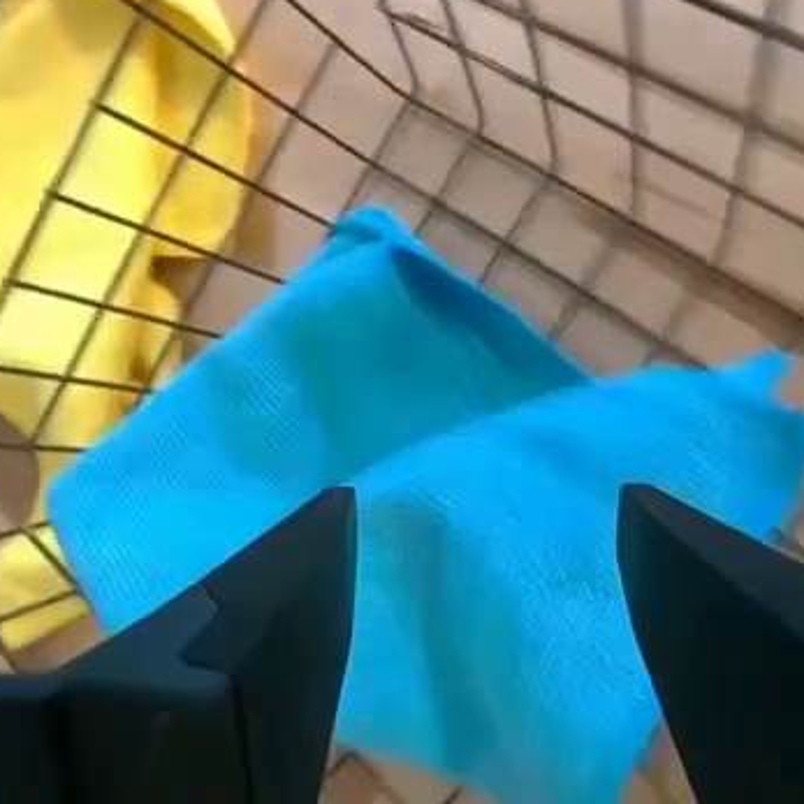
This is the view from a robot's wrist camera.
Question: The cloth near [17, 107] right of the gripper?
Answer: No

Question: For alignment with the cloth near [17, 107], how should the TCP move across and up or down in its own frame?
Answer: Left 0.172 m, up 0.056 m

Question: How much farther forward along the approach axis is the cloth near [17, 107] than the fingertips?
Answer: 0.221 m

